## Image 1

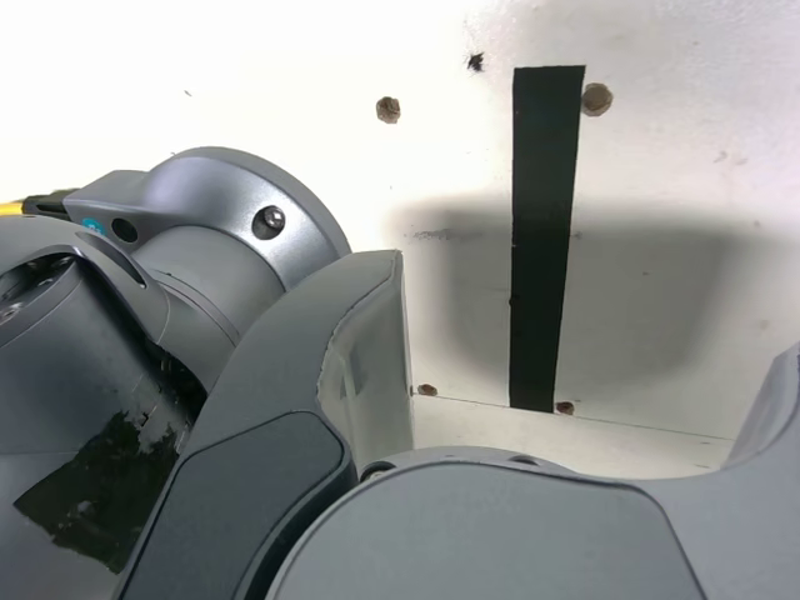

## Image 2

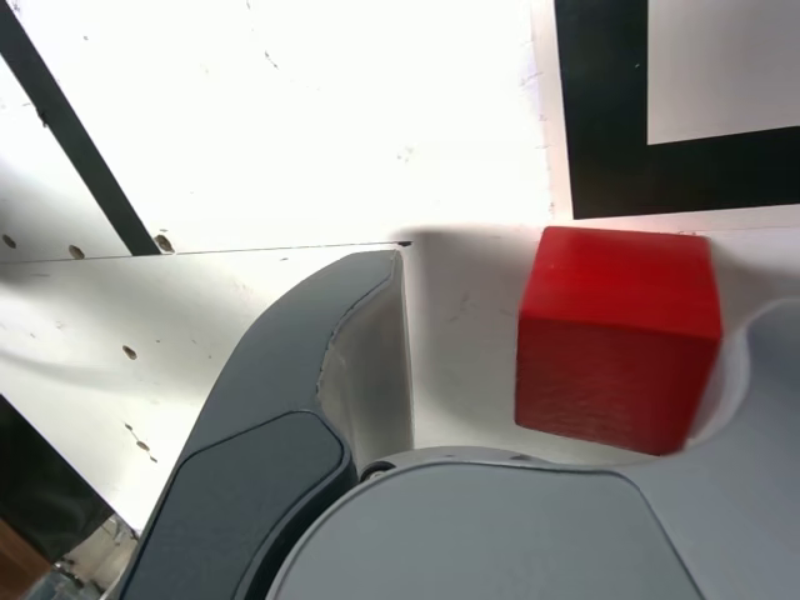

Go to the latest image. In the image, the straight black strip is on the left.
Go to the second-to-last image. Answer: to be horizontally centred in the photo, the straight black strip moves left.
